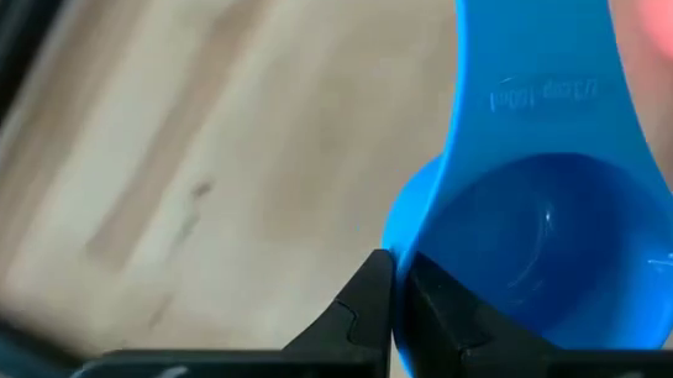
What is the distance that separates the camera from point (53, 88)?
0.744 feet

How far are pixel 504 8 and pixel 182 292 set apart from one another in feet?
0.694

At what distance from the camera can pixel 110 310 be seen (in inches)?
9.06

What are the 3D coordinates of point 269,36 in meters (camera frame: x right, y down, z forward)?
(-0.036, -0.083, 0.222)

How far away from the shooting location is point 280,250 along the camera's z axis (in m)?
0.225

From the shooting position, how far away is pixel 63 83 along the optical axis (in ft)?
0.743

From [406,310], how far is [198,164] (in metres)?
0.169

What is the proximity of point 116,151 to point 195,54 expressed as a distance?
0.068m

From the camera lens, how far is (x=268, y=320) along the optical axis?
227 millimetres

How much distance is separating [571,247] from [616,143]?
0.039 meters

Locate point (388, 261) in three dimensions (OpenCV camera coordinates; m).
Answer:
(0.013, 0.017, 0.095)

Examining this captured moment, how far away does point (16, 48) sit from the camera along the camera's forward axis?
0.220 metres

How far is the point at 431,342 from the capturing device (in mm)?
72

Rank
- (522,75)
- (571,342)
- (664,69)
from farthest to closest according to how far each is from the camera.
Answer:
(664,69) → (571,342) → (522,75)

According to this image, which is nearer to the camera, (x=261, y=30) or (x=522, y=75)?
(x=522, y=75)

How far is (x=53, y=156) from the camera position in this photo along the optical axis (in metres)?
0.228

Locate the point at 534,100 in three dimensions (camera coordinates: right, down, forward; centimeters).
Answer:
(4.4, -2.0, 8.7)

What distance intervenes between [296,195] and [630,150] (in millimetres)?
163

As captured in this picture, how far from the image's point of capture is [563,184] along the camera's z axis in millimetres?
113

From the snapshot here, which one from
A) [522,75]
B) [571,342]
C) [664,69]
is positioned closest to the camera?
[522,75]

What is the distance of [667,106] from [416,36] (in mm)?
149

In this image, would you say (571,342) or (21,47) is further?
(21,47)

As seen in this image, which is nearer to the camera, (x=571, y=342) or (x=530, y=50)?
(x=530, y=50)
